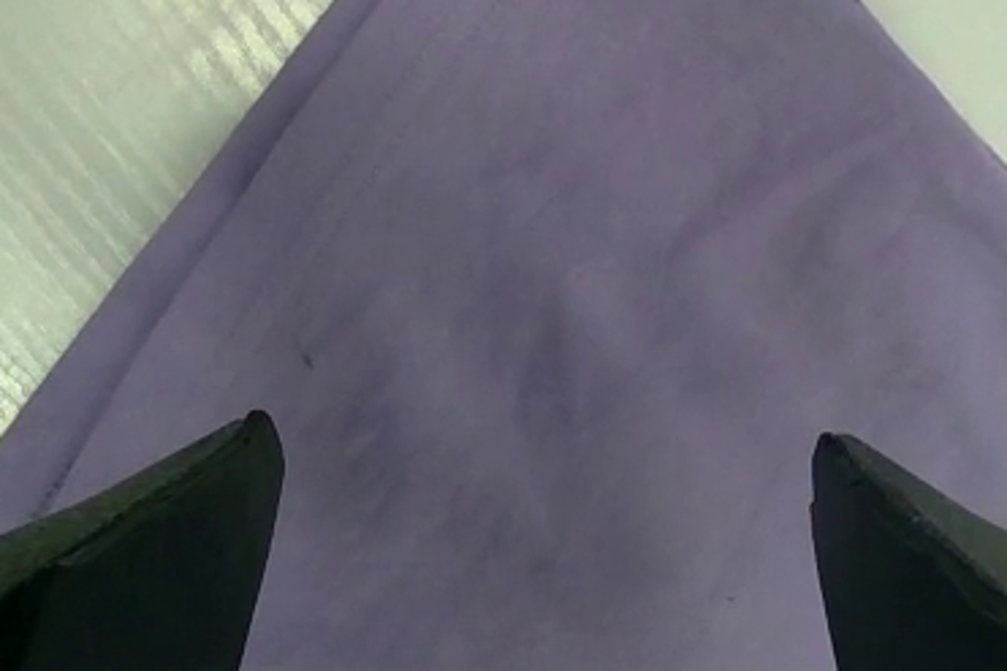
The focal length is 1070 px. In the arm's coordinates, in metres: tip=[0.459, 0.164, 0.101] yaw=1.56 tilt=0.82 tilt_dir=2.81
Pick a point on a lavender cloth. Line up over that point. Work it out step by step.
Lavender cloth: at (598, 210)
Spot straight below the gripper: (432, 362)
Gap right in the image ≈ 0.037 m
Gap up in the image ≈ 0.033 m
Image right, in the arm's axes = (cos(yaw), sin(yaw)) = (cos(1.56), sin(1.56)) = (0.011, 1.000)
Image up, in the arm's axes = (-sin(yaw), cos(yaw)) = (-1.000, 0.011)
Move = gap right * image right + gap up * image up = 0.037 * (0.011, 1.000) + 0.033 * (-1.000, 0.011) = (-0.033, 0.037) m
Target = tip + move = (0.459, 0.164) + (-0.033, 0.037) = (0.426, 0.201) m
Length of the move = sqrt((-0.033)^2 + 0.037^2) = 0.050 m
Lined up before the move (within 0.02 m)? 0.050 >= 0.02, so no
